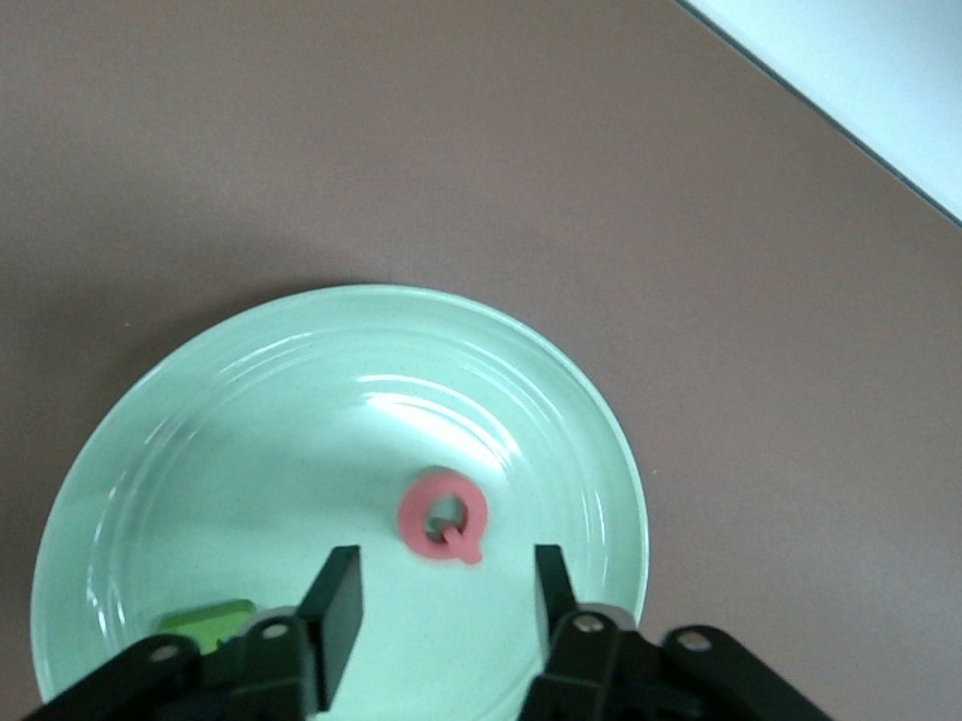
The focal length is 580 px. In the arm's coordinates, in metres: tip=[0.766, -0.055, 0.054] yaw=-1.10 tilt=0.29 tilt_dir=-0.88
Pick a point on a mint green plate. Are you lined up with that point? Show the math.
Mint green plate: pixel (272, 446)
Spot straight below the gripper: (417, 524)
Gap right in the image ≈ -0.048 m
Gap up in the image ≈ 0.031 m
Image right, in the arm's axes = (cos(yaw), sin(yaw)) = (cos(-1.10), sin(-1.10)) = (0.454, -0.891)
Image up, in the arm's axes = (-sin(yaw), cos(yaw)) = (0.891, 0.454)
Move = gap right · image right + gap up · image up = -0.048 · (0.454, -0.891) + 0.031 · (0.891, 0.454) = (0.006, 0.057) m
New position = tip + move = (0.766, -0.055) + (0.006, 0.057) = (0.772, 0.002) m
Length of the move = √(0.006² + 0.057²) = 0.057 m
Lined up (within 0.02 m)? 0.057 ≥ 0.02, so no
